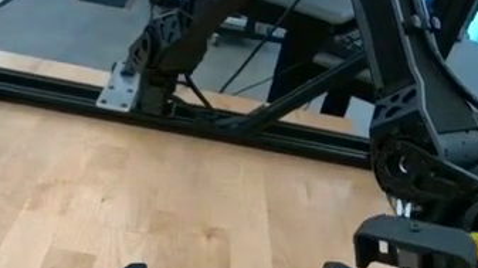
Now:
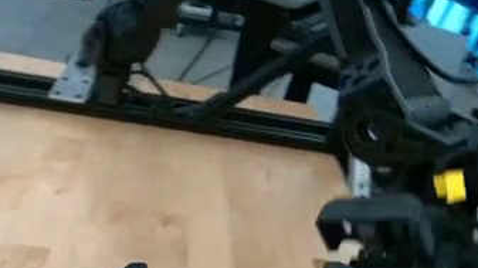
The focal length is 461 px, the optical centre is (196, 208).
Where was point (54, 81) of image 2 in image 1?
[101, 90]
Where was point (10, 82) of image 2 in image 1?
[58, 90]
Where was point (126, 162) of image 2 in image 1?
[170, 172]
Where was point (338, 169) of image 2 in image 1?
[378, 187]
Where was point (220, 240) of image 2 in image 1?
[262, 254]
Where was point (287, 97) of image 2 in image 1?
[324, 109]
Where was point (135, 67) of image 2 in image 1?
[181, 78]
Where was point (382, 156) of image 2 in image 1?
moved
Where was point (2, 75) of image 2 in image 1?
[50, 83]
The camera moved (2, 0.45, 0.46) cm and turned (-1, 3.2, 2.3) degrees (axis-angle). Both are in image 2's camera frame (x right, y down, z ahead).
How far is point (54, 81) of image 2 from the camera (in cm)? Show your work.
In image 1: (101, 90)
Lens distortion: small
With the camera's turn undone = (101, 90) rotated by (1, -3.2, -2.3) degrees = (68, 84)
Shift in x = 68 - 54 = 14 px
Pixels from centre = 68 - 196 = -128 px
Depth = (focal length · move right - pixels from centre · move ahead) / shift = (461 · 2 - (-128) · 0.46) / 14 = (922 - (-58.88)) / 14 = 980.88 / 14 = 70.1 cm
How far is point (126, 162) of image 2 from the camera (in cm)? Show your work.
In image 1: (170, 172)
Lens distortion: small
With the camera's turn undone = (170, 172) rotated by (1, -3.2, -2.3) degrees = (142, 165)
Shift in x = 142 - 126 = 16 px
Pixels from centre = 142 - 196 = -54 px
Depth = (focal length · move right - pixels from centre · move ahead) / shift = (461 · 2 - (-54) · 0.46) / 16 = (922 - (-24.84)) / 16 = 946.84 / 16 = 59.2 cm
